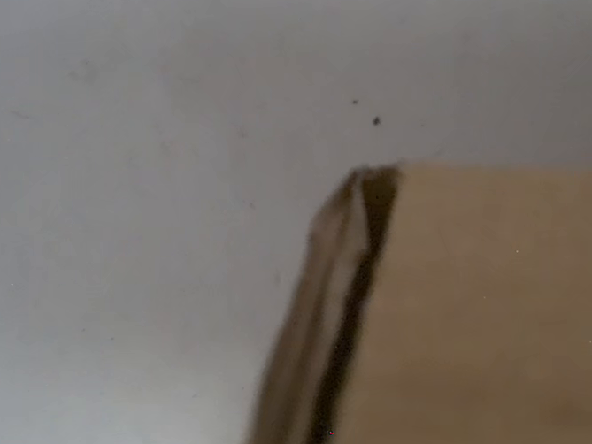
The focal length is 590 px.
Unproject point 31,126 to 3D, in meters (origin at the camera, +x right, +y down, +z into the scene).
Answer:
(-0.065, -0.021, 0.156)

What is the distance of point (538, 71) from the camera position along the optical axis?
12.0 centimetres

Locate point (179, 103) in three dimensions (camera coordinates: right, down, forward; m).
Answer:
(-0.026, -0.025, 0.144)

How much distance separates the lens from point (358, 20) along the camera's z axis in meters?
0.131

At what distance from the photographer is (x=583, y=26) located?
0.118 m

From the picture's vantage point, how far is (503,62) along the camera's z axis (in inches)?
4.81

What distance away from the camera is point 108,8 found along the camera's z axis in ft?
0.484

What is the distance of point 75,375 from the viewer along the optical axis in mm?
157

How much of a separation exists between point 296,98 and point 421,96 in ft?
0.090

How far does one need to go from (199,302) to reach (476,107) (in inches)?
2.99

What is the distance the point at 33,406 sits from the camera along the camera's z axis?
162 millimetres

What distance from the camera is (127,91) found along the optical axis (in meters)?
0.148

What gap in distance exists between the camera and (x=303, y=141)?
0.136m

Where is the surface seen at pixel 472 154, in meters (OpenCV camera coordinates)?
(0.037, -0.013, 0.125)

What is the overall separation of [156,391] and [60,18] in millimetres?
87

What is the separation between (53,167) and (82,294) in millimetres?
30

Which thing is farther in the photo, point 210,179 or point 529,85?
point 210,179

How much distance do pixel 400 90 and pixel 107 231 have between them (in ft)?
0.254

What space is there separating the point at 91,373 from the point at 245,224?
0.057 meters

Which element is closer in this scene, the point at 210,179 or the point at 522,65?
the point at 522,65
